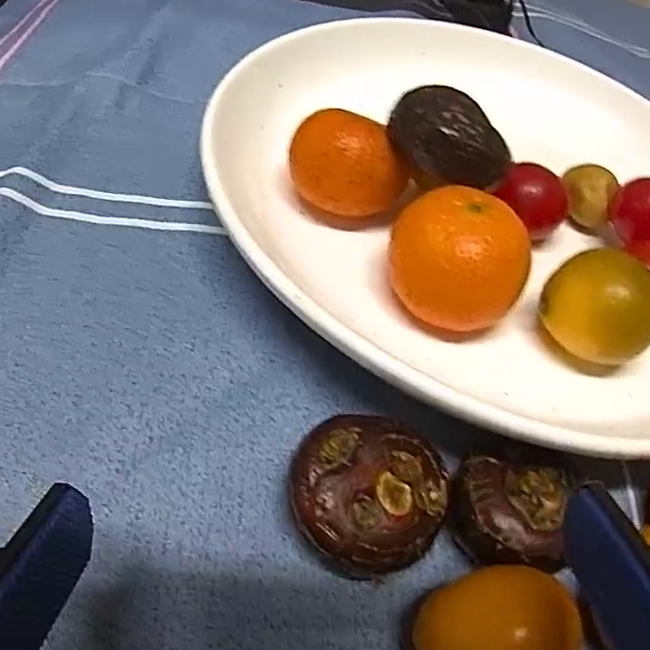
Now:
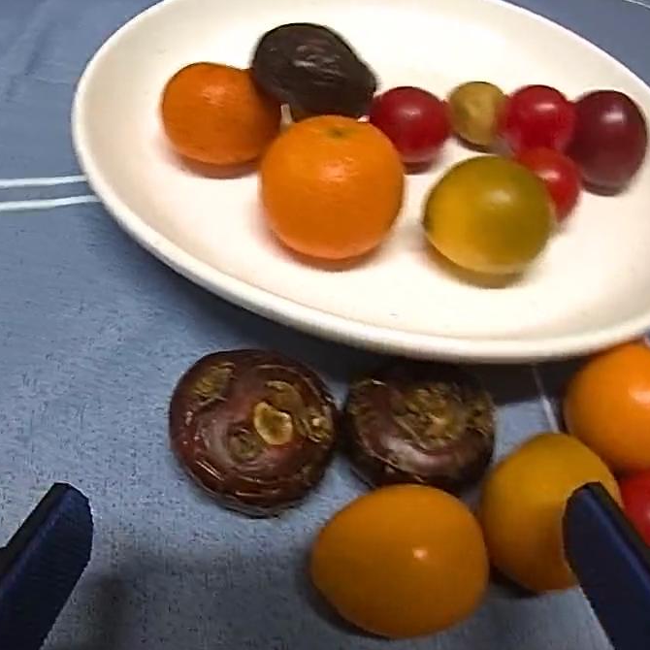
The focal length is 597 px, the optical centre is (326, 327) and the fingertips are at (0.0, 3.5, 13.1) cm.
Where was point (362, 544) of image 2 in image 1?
[463, 614]
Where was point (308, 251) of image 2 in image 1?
[429, 319]
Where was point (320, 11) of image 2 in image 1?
[439, 67]
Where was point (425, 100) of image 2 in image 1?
[546, 178]
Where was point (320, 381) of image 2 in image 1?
[437, 454]
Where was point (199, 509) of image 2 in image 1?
[302, 566]
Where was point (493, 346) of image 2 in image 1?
[595, 438]
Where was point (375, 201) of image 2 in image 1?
[505, 281]
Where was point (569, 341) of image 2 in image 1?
out of view
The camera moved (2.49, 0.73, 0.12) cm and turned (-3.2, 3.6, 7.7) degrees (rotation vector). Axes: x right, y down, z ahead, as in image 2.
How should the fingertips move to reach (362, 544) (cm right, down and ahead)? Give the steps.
Same point in image 1: (463, 614)
Lens distortion: too large to triangulate
Estimated depth ≈ 11.7 cm
Right of the camera ≈ 0.7 cm
Down from the camera ≈ 4.5 cm
Offset = (right, down, depth) - fingertips = (0.7, 4.5, 11.7) - (0.0, 3.5, 13.1) = (0.7, 1.0, -1.4) cm
Is that point where the fingertips would close? yes
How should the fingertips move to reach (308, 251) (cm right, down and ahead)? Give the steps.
Same point in image 1: (429, 319)
Lens distortion: small
Without the rotation = (429, 319) rotated by (3.2, -3.6, -7.7) degrees = (387, 275)
Disparity in x = 387 - 308 = 79 px
Pixels from centre = 387 - 326 = 61 px
Depth = (focal length × move right - pixels from centre × move ahead) / disparity = (597 × 2.49 - 61 × 0.12) / 79 = (1486.53 - 7.32) / 79 = 1479.21 / 79 = 18.7 cm
Right of the camera = (x - centre x) × depth / focal length = (308 - 326) × 18.7 / 597 = -0.6 cm
Down from the camera = (y - centre y) × depth / focal length = (251 - 327) × 18.7 / 597 = -2.4 cm
Offset = (right, down, depth) - fingertips = (-0.6, -2.4, 18.7) - (0.0, 3.5, 13.1) = (-0.6, -5.9, 5.6) cm
Is that point where the fingertips would close? no
